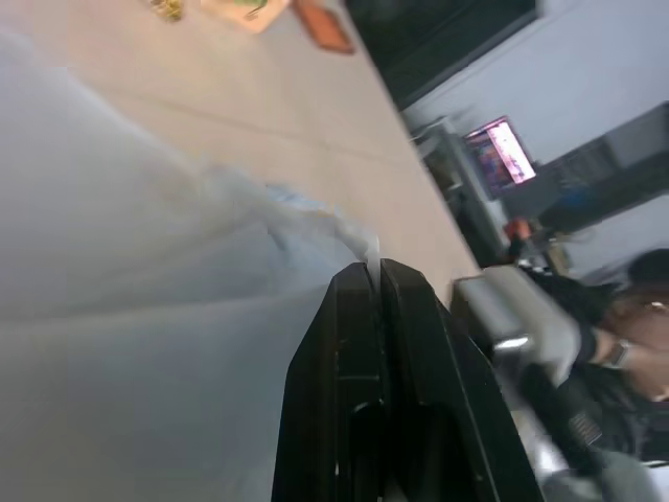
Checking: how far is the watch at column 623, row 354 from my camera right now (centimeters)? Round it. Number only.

81

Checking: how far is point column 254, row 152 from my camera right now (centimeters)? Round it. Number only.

30

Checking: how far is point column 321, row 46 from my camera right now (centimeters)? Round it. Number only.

54

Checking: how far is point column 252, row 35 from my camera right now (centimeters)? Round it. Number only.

39

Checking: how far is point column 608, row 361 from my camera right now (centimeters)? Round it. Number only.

82

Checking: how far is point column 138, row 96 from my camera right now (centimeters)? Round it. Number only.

23

